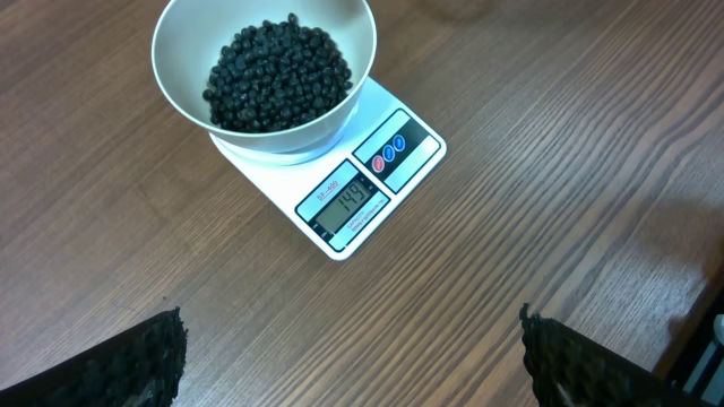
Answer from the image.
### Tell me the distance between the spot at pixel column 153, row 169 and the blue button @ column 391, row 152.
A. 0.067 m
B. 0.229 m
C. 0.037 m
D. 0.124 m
B

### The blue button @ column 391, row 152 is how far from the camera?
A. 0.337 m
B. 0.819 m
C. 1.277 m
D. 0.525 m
A

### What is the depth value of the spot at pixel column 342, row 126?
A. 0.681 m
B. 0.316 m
B

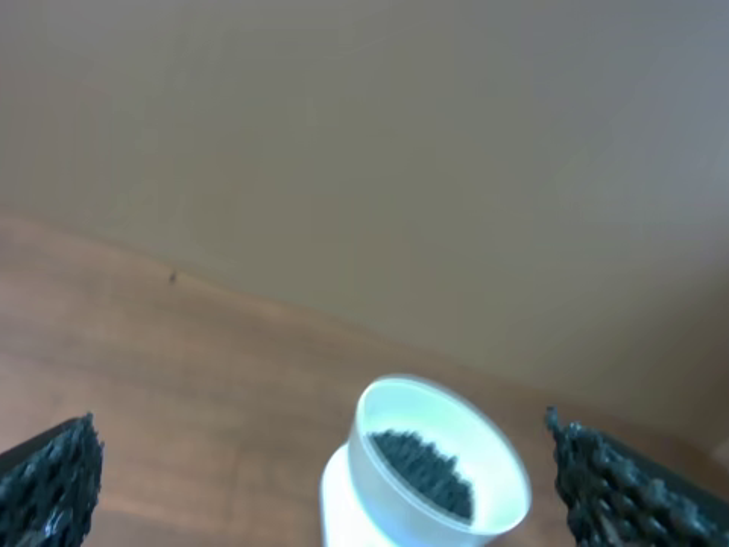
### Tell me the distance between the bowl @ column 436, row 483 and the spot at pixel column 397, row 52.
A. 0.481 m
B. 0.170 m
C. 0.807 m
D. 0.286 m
A

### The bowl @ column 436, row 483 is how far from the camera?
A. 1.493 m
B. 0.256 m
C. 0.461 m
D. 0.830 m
C

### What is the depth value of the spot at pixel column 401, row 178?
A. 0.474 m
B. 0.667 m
B

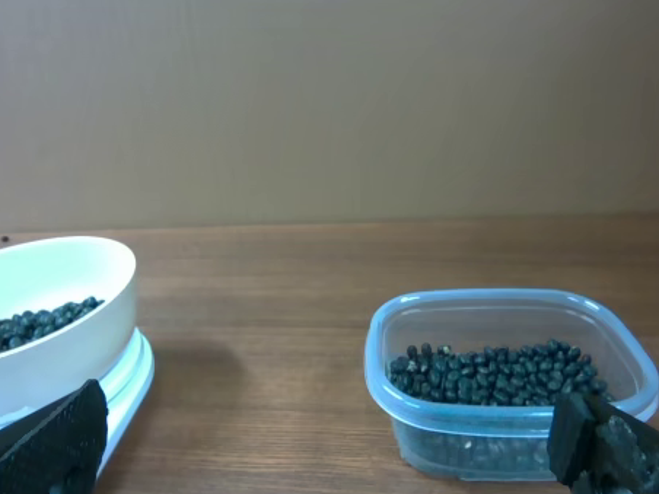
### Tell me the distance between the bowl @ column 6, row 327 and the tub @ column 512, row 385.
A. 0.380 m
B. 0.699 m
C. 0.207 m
A

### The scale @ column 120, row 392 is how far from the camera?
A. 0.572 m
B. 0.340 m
B

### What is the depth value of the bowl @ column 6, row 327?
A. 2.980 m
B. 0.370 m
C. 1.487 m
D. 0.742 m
B

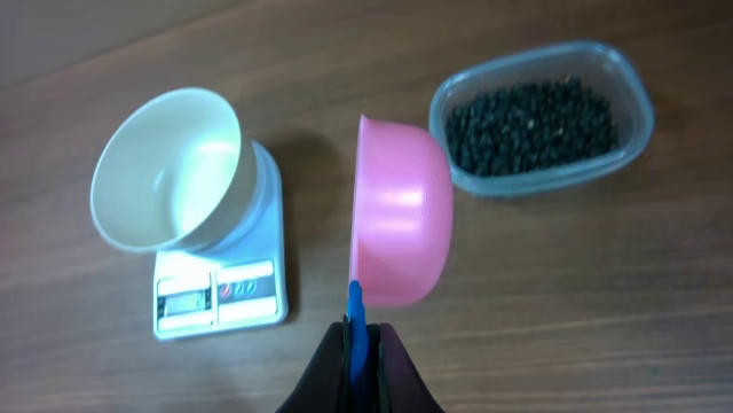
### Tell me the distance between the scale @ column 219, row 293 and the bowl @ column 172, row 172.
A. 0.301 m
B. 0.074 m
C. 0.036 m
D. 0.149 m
D

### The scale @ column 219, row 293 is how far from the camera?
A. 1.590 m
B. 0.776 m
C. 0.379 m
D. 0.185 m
C

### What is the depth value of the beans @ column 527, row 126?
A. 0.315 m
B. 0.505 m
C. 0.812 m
A

